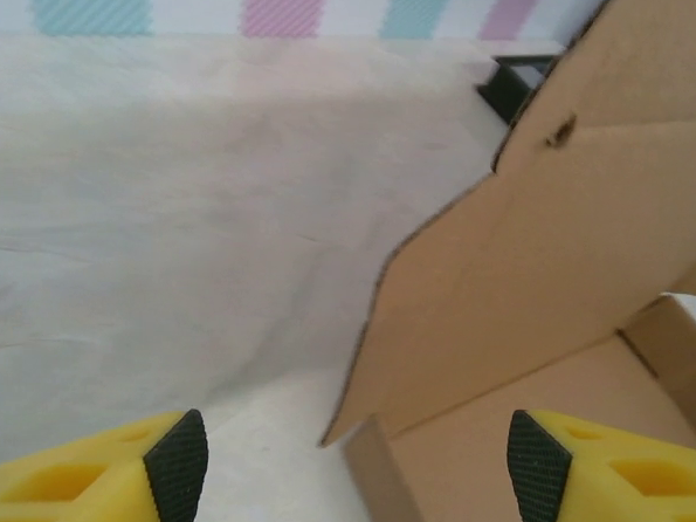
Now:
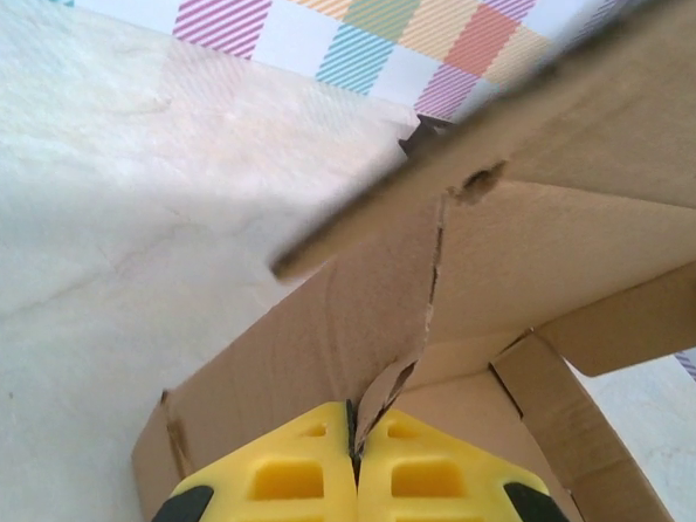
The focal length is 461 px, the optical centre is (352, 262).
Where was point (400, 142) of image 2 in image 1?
[478, 88]
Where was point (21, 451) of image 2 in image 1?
[289, 491]
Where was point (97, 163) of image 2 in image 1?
[236, 208]
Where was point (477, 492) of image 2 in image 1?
on the gripper
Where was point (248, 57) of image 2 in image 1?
[314, 35]
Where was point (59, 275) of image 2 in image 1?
[252, 332]
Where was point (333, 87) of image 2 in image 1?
[397, 39]
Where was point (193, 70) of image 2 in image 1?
[271, 70]
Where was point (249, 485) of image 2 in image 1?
on the gripper
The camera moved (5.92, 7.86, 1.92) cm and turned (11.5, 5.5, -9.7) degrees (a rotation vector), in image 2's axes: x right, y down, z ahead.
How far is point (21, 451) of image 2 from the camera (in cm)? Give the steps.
Match in image 1: (289, 491)
Lens distortion: small
With the camera's turn undone = (289, 491) rotated by (-11.5, -5.5, 9.7) degrees = (179, 607)
Disparity in x = 179 − 21 = 158 px
Pixels from centre = 179 − 352 = -173 px
Depth = (focal length × move right − pixels from centre × move ahead) / disparity = (461 × 5.92 − (-173) × 1.92) / 158 = (2729.12 − (-332.16)) / 158 = 3061.28 / 158 = 19.4 cm
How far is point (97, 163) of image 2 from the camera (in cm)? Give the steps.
Match in image 1: (236, 208)
Lens distortion: small
With the camera's turn undone = (236, 208) rotated by (-11.5, -5.5, 9.7) degrees = (192, 277)
Disparity in y = 277 − 163 = 114 px
Pixels from centre = 277 − 262 = 15 px
Depth = (focal length × move down − pixels from centre × move ahead) / disparity = (461 × 7.86 − 15 × 1.92) / 114 = (3623.46 − 28.8) / 114 = 3594.66 / 114 = 31.5 cm
